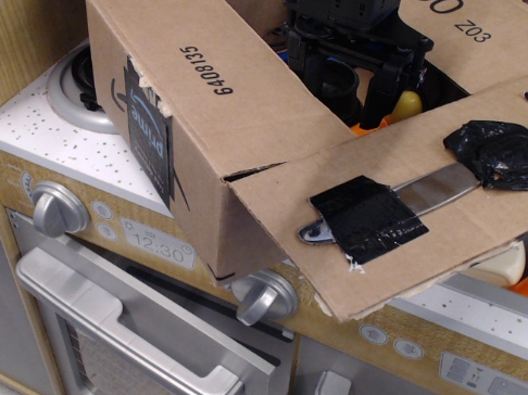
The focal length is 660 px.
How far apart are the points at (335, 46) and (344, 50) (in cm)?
0.7
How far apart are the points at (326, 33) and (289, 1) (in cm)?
3.1
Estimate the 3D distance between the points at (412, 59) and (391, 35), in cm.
1.9
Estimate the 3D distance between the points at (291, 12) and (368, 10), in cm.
6.2
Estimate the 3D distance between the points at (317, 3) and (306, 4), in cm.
0.7
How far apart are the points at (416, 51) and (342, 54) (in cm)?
5.2
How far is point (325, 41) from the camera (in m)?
0.43
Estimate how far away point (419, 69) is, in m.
0.40
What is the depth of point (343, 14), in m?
0.40
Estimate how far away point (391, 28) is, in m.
0.40
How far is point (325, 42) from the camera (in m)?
0.43
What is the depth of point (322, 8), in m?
0.42
